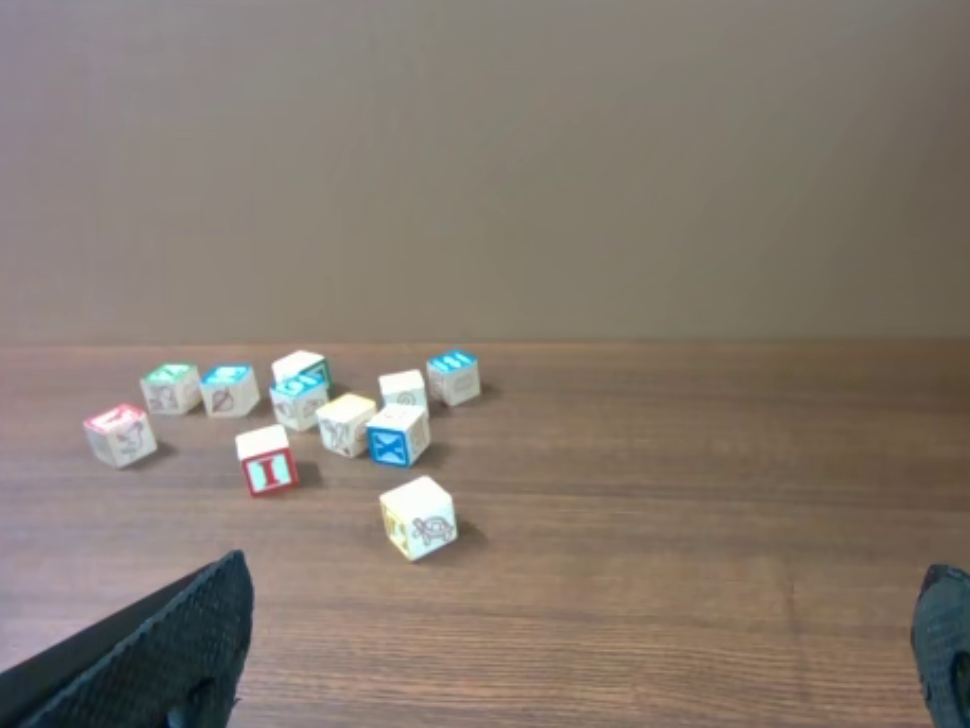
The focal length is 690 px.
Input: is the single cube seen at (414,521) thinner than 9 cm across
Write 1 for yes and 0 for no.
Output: 1
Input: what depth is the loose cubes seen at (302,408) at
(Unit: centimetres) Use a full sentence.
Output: In this image, the depth of the loose cubes seen at (302,408) is roughly 50.4 cm.
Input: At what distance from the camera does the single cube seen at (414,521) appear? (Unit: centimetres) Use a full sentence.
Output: Judging by eye, the single cube seen at (414,521) is 36.9 cm from the camera.
